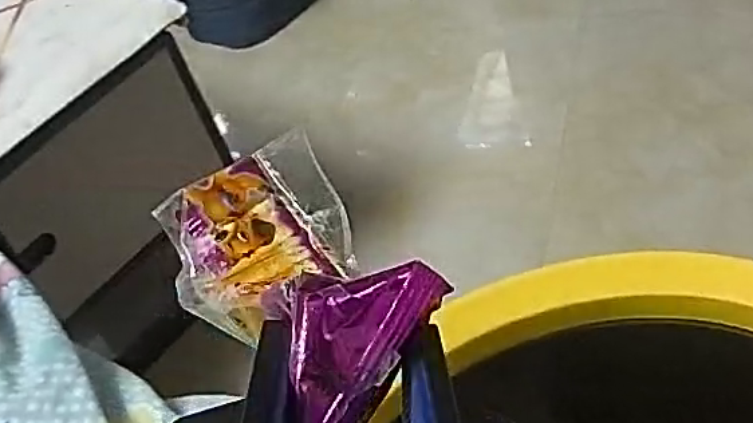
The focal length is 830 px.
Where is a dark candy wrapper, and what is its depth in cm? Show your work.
Location: (351, 329)
Edges: (290, 326), (385, 387)
Apparent size = sqrt((385 - 290)^2 + (387 - 326)^2) = 113 px
True size ≈ 1.6 cm
Distance = focal length * true size / apparent size = 830 * 1.6 / 113 = 11.8 cm
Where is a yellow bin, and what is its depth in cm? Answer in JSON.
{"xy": [730, 402], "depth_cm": 30.2}
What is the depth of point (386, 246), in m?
1.12
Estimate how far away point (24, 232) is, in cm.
85.3
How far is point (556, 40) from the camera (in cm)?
137.5
